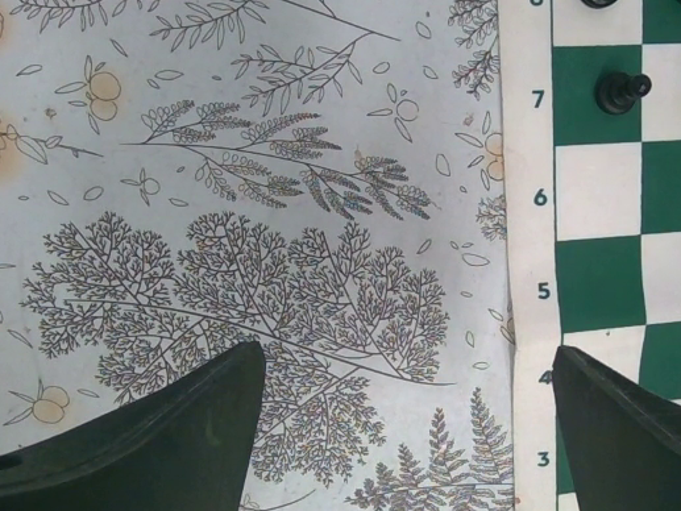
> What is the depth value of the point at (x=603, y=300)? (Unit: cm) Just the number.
21.9
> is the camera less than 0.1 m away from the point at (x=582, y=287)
no
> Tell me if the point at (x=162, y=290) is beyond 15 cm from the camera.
yes
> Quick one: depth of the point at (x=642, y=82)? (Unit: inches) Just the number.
7.7
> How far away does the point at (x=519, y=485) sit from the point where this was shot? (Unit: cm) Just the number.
22.8
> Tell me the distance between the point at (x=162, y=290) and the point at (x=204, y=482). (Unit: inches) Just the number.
4.9
